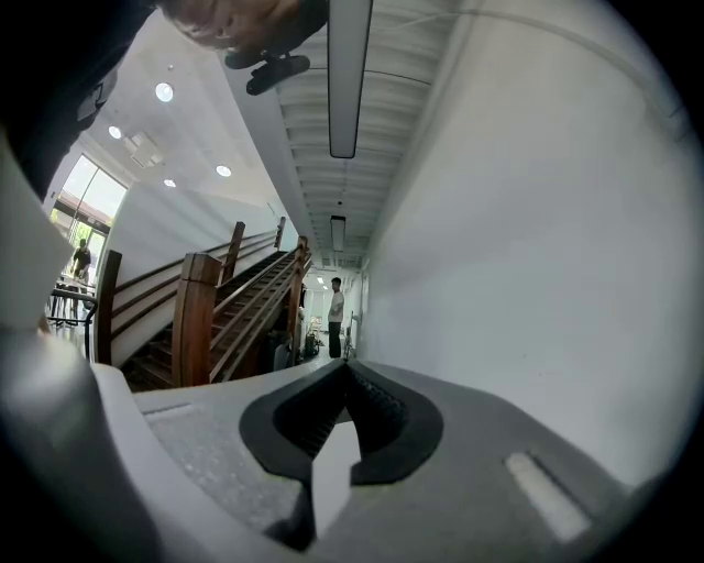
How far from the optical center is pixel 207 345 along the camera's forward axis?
88.9 cm

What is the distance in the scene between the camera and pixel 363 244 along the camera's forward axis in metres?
3.602

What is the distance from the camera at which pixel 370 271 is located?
3.071 metres

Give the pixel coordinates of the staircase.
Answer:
[220, 308]

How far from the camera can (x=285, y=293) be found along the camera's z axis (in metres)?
2.729

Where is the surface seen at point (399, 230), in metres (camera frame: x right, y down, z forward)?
(0.513, -0.431, 1.508)

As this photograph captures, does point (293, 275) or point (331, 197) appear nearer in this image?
point (331, 197)

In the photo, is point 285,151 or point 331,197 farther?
point 331,197

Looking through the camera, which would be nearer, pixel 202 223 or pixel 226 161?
pixel 226 161

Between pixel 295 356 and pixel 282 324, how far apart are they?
2.182 ft

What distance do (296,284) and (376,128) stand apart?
259.9 cm

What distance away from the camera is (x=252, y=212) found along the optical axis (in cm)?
358.0

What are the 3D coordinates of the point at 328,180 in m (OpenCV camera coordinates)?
(-0.217, -1.176, 1.894)

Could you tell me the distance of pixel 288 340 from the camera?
2264mm

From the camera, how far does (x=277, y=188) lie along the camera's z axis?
71.02 inches

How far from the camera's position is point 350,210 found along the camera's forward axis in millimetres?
2489

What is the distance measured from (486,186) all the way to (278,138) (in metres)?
1.582

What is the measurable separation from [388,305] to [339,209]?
5.428 ft
